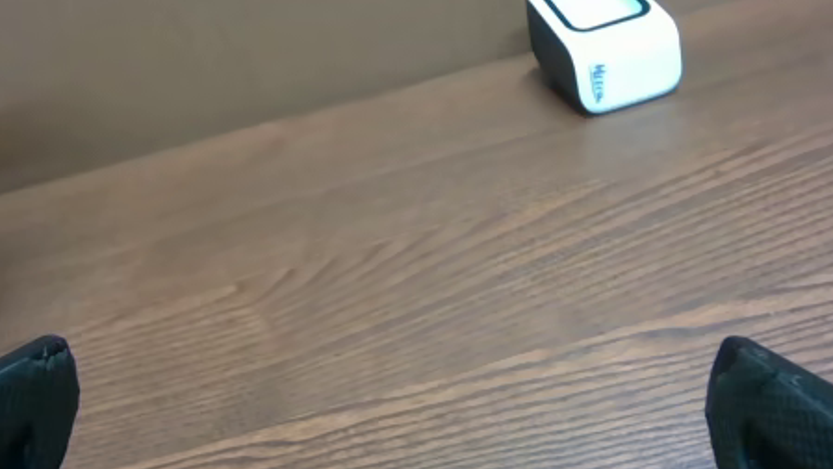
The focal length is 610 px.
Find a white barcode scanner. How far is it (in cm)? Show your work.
Pixel: (603, 28)
Endpoints: (535, 53), (670, 18)
Apparent size = √((670 − 535)² + (53 − 18)²) = 139 px
Actual size ≈ 11.1 cm
Depth = focal length × actual size ÷ apparent size = 610 × 11.1 ÷ 139 = 48.7 cm
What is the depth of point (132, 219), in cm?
51.8
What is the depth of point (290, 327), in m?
0.359
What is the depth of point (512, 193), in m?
0.423
